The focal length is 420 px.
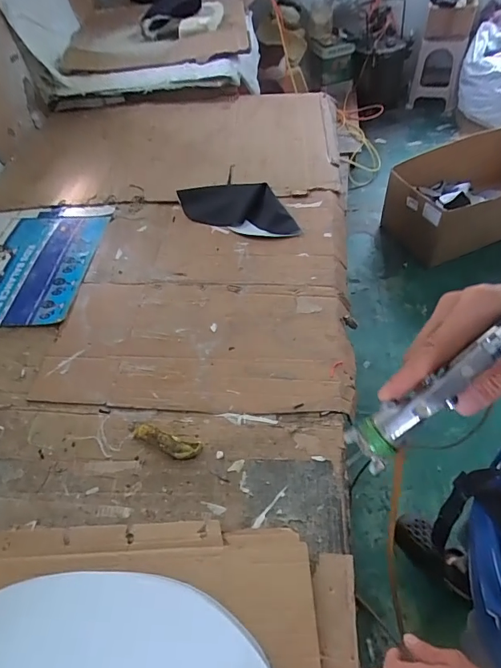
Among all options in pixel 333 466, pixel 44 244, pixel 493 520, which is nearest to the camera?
pixel 493 520

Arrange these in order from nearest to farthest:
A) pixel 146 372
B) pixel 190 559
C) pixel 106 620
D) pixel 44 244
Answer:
pixel 106 620 → pixel 190 559 → pixel 146 372 → pixel 44 244

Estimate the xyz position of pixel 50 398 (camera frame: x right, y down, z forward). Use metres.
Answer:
(-0.425, 0.138, 0.886)

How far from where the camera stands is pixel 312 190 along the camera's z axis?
4.169 feet

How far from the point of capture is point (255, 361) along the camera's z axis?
901 mm

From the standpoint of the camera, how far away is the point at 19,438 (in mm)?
823

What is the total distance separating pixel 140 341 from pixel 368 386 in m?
1.04

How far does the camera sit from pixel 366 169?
8.330ft

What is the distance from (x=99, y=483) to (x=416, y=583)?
972mm

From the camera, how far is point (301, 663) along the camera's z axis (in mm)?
530

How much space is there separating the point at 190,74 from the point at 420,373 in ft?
6.36

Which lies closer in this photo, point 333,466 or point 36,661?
point 36,661

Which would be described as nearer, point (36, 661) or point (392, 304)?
point (36, 661)

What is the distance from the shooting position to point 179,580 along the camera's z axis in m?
0.60

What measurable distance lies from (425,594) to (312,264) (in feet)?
3.20

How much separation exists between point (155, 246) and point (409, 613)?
124.9 centimetres

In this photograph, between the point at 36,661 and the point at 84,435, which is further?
the point at 84,435

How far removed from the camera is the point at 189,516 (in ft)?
2.28

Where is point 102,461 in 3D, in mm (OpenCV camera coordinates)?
(-276, 238, 777)

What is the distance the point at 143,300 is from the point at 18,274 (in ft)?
1.31

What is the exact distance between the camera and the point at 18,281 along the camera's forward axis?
3.767 ft

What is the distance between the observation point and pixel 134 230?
121.3 centimetres

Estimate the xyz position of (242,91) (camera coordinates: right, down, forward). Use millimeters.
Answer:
(-36, -1046, 1795)
